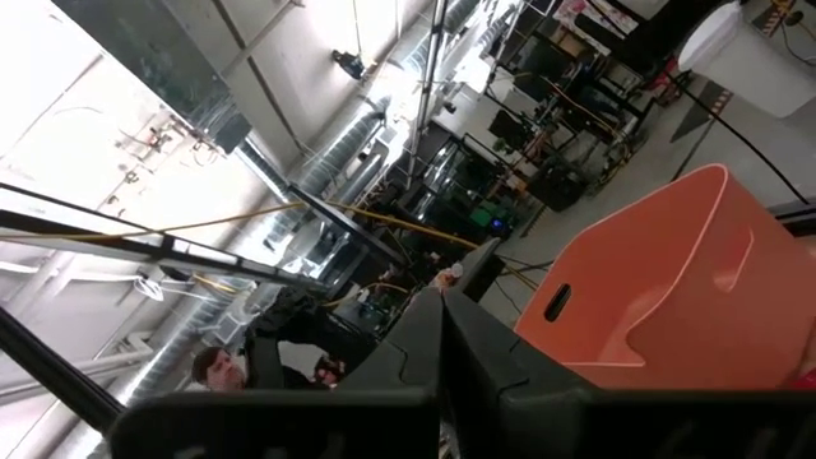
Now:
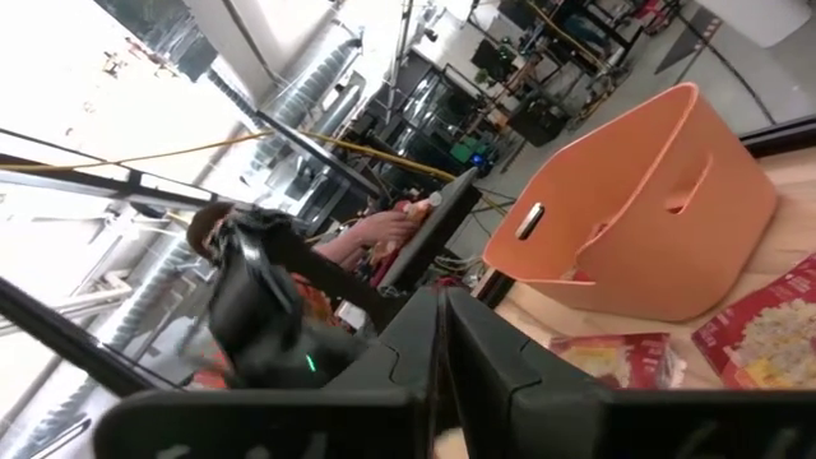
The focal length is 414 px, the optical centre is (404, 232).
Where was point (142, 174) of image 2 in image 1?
[175, 238]
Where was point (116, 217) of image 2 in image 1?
[145, 279]
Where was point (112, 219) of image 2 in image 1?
[141, 282]
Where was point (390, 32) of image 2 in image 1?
[411, 105]
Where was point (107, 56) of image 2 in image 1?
[152, 132]
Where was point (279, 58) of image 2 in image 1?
[307, 129]
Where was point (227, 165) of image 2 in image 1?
[252, 228]
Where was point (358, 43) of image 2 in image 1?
[382, 116]
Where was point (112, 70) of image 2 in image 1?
[156, 144]
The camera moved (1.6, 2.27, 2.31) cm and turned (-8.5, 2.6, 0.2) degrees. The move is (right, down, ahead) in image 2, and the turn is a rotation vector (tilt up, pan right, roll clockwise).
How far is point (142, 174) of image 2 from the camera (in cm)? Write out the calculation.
Same point in image 1: (175, 238)
Lens distortion: small
Without the rotation = (175, 238) rotated by (8.5, -2.6, -0.2) degrees = (148, 176)
Parallax in x = 148 - 142 = 6 px, too small to triangulate
Depth by eye: about 237.1 cm
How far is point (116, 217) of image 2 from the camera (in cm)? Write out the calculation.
Same point in image 1: (145, 279)
Lens distortion: small
Without the rotation = (145, 279) rotated by (8.5, -2.6, -0.2) degrees = (120, 219)
Parallax in x = 120 - 116 = 4 px, too small to triangulate
Depth by eye: about 349.1 cm
